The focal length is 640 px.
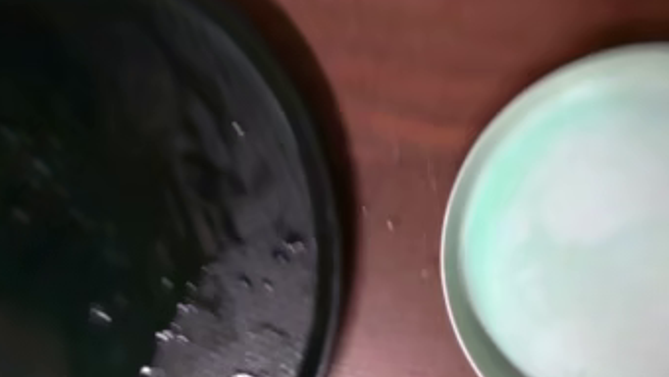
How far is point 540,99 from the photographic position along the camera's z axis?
0.970 ft

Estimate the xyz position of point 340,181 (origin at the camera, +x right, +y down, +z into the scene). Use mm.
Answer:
(3, -3, 334)

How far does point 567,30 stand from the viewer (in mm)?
314

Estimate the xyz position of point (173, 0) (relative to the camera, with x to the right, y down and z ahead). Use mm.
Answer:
(-86, -101, 346)

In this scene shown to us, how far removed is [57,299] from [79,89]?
0.392 ft

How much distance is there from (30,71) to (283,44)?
148 mm

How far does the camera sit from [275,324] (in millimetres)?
335

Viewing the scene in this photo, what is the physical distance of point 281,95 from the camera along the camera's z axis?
334 millimetres

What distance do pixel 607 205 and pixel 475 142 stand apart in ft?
0.227

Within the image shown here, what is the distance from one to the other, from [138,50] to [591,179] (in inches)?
9.66

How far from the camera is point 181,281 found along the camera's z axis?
345 mm

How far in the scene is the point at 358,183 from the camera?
33.3 cm

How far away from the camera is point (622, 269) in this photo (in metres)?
0.302

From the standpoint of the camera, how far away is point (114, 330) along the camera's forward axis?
35.3 centimetres

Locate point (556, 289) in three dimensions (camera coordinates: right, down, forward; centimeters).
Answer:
(10.8, 4.9, 30.7)

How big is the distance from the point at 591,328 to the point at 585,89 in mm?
114

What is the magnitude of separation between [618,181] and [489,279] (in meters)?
0.077

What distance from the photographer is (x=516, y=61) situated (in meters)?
0.318
